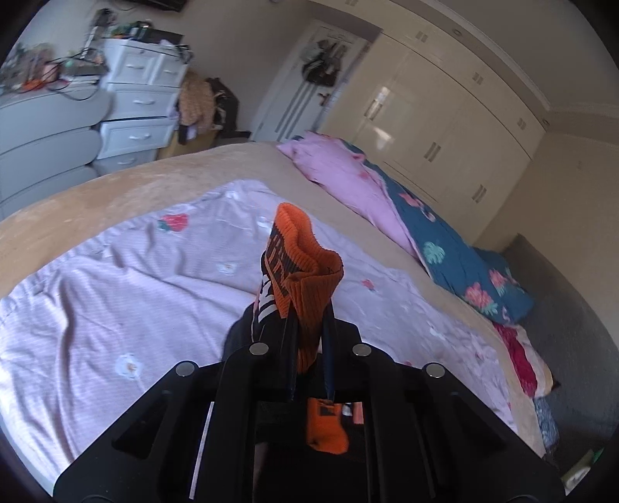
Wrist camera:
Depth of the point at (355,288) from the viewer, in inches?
23.5 inches.
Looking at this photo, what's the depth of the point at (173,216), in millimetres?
435 millimetres.
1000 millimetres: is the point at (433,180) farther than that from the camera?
Yes.
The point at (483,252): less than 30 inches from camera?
No.
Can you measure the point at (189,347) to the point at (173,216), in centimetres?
28.2 centimetres.
